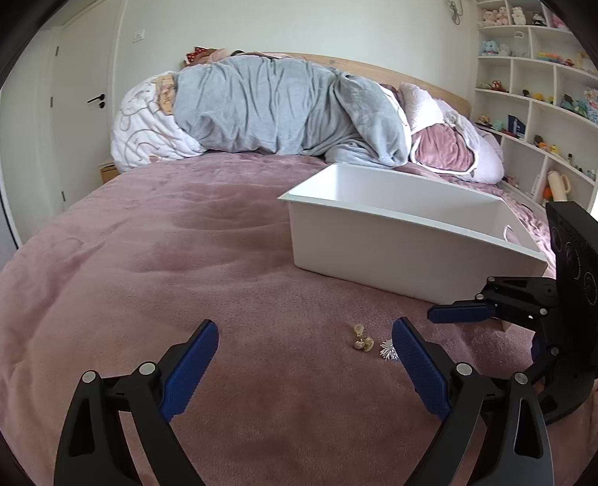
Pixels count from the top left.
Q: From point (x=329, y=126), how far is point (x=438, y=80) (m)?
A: 1.167 metres
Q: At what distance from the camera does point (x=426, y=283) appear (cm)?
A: 21.9 centimetres
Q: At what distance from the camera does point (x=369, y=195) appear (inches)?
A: 14.4 inches
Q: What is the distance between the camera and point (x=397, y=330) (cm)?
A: 10.5 centimetres
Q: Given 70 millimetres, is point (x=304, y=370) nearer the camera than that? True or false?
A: false
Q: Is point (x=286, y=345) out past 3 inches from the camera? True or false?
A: true
